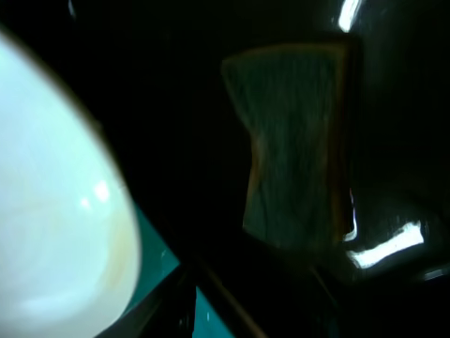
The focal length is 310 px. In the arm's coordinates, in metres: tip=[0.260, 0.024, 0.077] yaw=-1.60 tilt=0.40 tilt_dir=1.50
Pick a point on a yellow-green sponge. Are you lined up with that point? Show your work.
Yellow-green sponge: pixel (294, 141)
Going straight down, the gripper lands at: (306, 183)
Offset right in the picture ≈ -0.008 m
Offset up in the picture ≈ 0.022 m
Picture right, in the arm's axes = (cos(yaw), sin(yaw)) = (cos(-1.60), sin(-1.60)) = (-0.029, -1.000)
Picture up, in the arm's axes = (-sin(yaw), cos(yaw)) = (1.000, -0.029)
Move = offset right * picture right + offset up * picture up = -0.008 * (-0.029, -1.000) + 0.022 * (1.000, -0.029) = (0.022, 0.007) m
New position = tip + move = (0.260, 0.024) + (0.022, 0.007) = (0.282, 0.031) m
Distance to move = sqrt(0.022^2 + 0.007^2) = 0.023 m
Lined up (within 0.02 m)? 0.023 >= 0.02, so no
